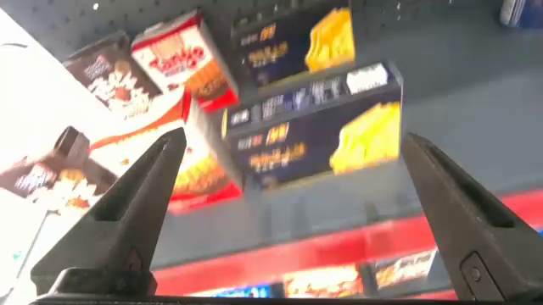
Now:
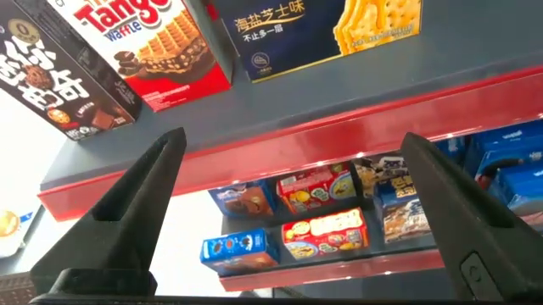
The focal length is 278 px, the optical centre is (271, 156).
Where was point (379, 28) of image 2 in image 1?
[366, 157]
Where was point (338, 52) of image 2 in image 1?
[333, 172]
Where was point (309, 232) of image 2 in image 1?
[309, 285]
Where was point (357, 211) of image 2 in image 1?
[351, 264]
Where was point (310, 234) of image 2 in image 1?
[310, 287]
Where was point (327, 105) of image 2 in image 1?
[327, 228]
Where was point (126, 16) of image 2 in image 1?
hidden
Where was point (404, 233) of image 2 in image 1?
[394, 282]
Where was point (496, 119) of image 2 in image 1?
hidden
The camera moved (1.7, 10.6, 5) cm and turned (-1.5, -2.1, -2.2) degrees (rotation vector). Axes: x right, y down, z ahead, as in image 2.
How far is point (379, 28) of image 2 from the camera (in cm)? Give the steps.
In image 1: (366, 157)
Lens distortion: small
With the camera's turn undone = (366, 157) rotated by (1.5, 2.1, 2.2) degrees = (378, 154)
Disparity in y = 154 - 28 = 126 px
Pixels from centre = 154 - 156 = -2 px
Depth = (focal length * move down - pixels from centre * move ahead) / disparity = (278 * 10.6 - (-2) * 5) / 126 = (2946.8 - (-10)) / 126 = 2956.8 / 126 = 23.5 cm
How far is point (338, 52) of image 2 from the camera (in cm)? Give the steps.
In image 1: (333, 172)
Lens distortion: small
With the camera's turn undone = (333, 172) rotated by (1.5, 2.1, 2.2) degrees = (343, 167)
Disparity in y = 167 - 52 = 115 px
Pixels from centre = 167 - 156 = 11 px
Depth = (focal length * move down - pixels from centre * move ahead) / disparity = (278 * 10.6 - 11 * 5) / 115 = (2946.8 - 55) / 115 = 2891.8 / 115 = 25.1 cm
